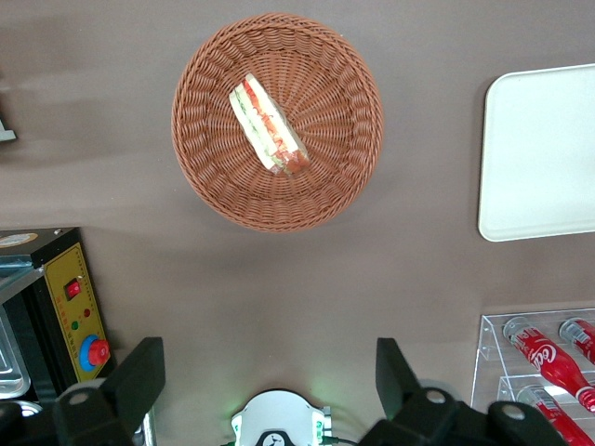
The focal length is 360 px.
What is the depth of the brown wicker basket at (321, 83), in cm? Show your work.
Real span ≈ 28.7 cm
Edges: (172, 123), (382, 123)
Apparent span = 382 - 172 = 210 px
Distance from the camera = focal length · real span / apparent span = 360 · 28.7 / 210 = 49.2 cm
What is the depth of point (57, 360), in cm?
53.2
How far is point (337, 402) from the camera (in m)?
0.731
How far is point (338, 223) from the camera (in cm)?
60.0
